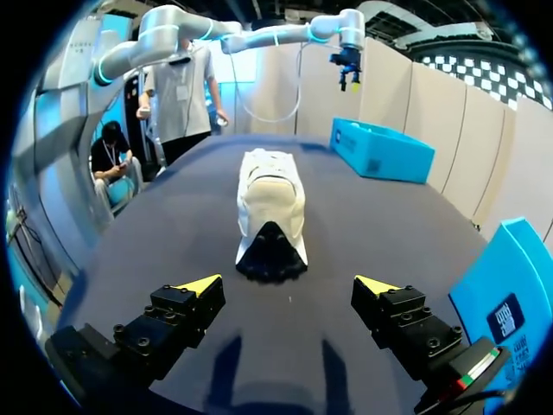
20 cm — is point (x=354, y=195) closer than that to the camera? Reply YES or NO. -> NO
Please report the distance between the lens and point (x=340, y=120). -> 64.8 cm
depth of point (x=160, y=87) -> 70.2 cm
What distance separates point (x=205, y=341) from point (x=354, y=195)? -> 40.4 cm
